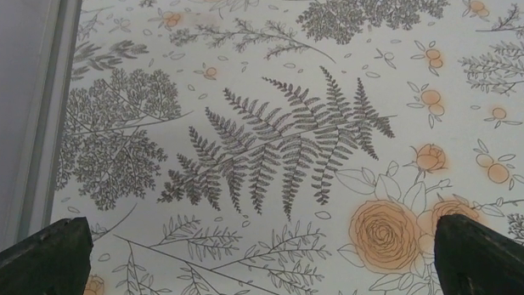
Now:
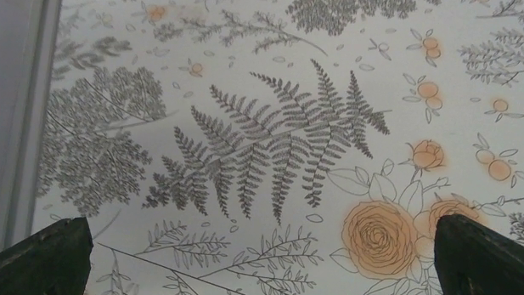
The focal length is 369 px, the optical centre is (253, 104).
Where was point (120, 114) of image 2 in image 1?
[136, 113]
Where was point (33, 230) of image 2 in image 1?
[51, 222]
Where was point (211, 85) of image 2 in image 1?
[225, 88]
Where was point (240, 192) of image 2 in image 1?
[252, 189]
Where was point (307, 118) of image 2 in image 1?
[316, 121]
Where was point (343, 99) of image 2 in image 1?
[350, 104]
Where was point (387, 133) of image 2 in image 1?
[392, 136]
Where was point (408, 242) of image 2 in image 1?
[411, 239]
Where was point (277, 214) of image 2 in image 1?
[287, 211]
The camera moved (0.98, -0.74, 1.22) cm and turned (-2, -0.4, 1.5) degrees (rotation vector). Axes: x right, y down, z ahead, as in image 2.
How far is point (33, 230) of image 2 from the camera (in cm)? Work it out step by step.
Match in image 1: (51, 222)
Lens distortion: small
Without the rotation = (51, 222) rotated by (2, 0.4, -1.5) degrees = (59, 213)
Disparity in x = 59 − 33 = 26 px
Pixels from centre = 59 − 253 = -194 px
Depth = (focal length × move right − pixels from centre × move ahead) ÷ disparity = (369 × 0.98 − (-194) × 1.22) ÷ 26 = (361.62 − (-236.68)) ÷ 26 = 598.3 ÷ 26 = 23.0 cm
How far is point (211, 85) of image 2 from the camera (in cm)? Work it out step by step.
Match in image 1: (225, 88)
Lens distortion: small
Without the rotation = (225, 88) rotated by (2, 0.4, -1.5) degrees = (227, 76)
Disparity in x = 227 − 211 = 16 px
Pixels from centre = 227 − 253 = -26 px
Depth = (focal length × move right − pixels from centre × move ahead) ÷ disparity = (369 × 0.98 − (-26) × 1.22) ÷ 16 = (361.62 − (-31.72)) ÷ 16 = 393.34 ÷ 16 = 24.6 cm
